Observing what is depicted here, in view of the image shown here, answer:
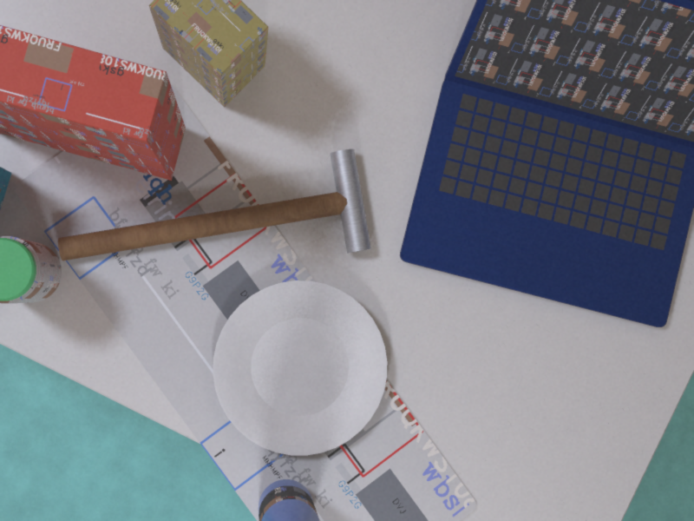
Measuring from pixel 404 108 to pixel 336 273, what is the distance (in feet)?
0.652

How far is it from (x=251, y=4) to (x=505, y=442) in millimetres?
559

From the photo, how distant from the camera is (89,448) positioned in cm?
183.8

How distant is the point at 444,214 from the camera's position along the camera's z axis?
1195 millimetres

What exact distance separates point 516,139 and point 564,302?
0.189 meters

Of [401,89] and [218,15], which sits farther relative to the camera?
[401,89]

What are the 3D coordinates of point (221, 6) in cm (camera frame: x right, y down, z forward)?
(-11.7, -23.7, 101.3)

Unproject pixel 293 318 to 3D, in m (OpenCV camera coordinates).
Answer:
(-0.058, 0.063, 1.182)

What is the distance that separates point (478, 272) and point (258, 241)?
24.4 centimetres

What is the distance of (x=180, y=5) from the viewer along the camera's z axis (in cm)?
100.9

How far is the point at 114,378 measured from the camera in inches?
45.98

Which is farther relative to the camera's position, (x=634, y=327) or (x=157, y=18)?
(x=634, y=327)

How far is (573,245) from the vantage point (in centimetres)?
120.8

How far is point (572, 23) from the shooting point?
1106mm

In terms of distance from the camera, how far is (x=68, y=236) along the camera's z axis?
115.1 centimetres

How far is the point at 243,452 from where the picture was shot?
117.7 centimetres

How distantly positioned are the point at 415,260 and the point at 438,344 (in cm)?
9.7

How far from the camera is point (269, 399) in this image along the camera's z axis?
1177 mm

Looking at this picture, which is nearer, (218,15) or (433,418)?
(218,15)

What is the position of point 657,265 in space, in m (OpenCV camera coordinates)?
(0.348, 0.005, 1.216)

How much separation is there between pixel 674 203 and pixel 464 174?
24.1cm
